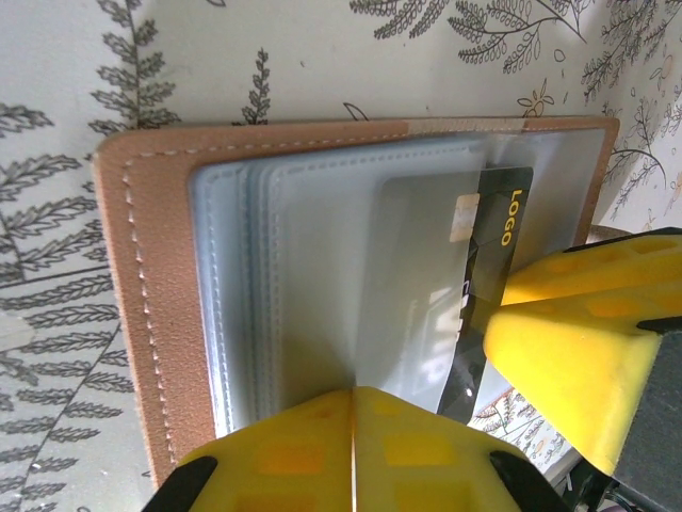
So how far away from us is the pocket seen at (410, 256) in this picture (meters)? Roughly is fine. 0.09 meters.
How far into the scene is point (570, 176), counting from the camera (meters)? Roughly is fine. 0.13 meters.
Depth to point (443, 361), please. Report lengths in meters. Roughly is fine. 0.11 meters.
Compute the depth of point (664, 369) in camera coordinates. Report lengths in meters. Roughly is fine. 0.08 meters.
